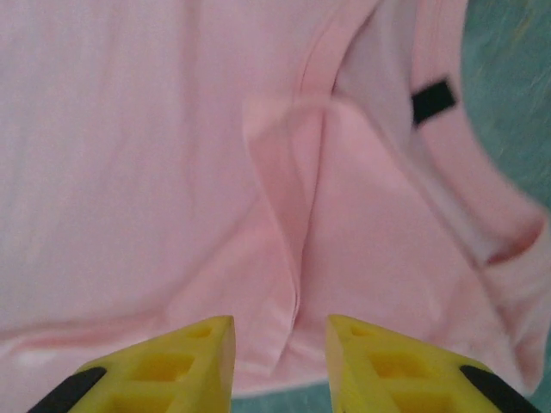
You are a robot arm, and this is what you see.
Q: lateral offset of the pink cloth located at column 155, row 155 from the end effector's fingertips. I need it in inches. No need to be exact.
3 in to the left, approximately.

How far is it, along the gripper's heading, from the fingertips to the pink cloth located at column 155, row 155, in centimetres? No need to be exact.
I'd say 14 cm.

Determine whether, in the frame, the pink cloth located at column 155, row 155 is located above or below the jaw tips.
In the frame, the pink cloth located at column 155, row 155 is above the jaw tips.

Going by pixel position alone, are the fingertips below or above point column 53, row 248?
In the image, the fingertips are below point column 53, row 248.

